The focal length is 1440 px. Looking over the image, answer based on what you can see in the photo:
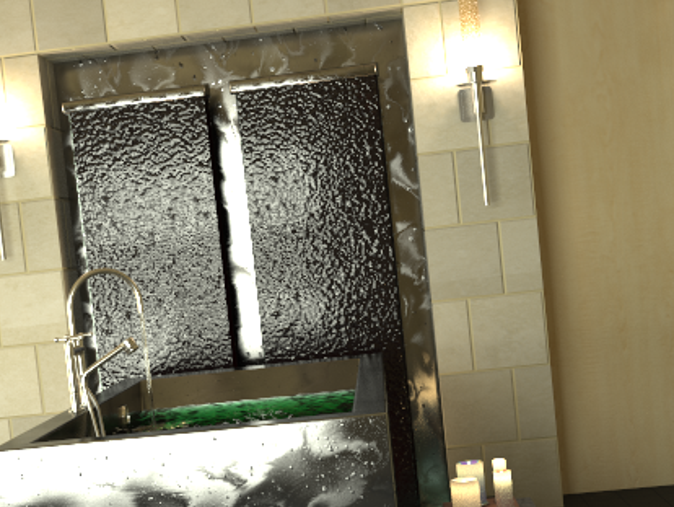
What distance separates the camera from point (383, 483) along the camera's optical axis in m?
3.75

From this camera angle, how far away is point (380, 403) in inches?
157

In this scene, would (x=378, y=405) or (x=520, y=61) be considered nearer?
(x=378, y=405)

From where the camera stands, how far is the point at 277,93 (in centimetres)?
616

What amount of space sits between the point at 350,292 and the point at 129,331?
967 millimetres

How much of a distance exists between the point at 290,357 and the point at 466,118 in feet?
4.06

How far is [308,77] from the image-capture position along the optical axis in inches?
242

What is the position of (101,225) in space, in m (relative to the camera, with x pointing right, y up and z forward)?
(-1.01, 0.12, 6.18)

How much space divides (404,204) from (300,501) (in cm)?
284

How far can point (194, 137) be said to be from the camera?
617 centimetres

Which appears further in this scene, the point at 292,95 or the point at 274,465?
the point at 292,95

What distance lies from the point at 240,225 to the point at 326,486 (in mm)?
2830

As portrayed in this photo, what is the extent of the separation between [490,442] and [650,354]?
2.81 feet

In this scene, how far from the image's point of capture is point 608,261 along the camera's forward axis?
21.1 feet

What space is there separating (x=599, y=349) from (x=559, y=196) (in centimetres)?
69

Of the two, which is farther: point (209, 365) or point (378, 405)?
point (209, 365)

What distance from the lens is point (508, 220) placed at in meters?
6.12

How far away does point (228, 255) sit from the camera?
6455 millimetres

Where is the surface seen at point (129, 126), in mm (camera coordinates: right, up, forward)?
(-887, 541, 6175)

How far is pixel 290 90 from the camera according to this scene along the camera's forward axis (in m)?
6.16

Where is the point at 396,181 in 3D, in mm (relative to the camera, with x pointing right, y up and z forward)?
(257, 311, 6432)
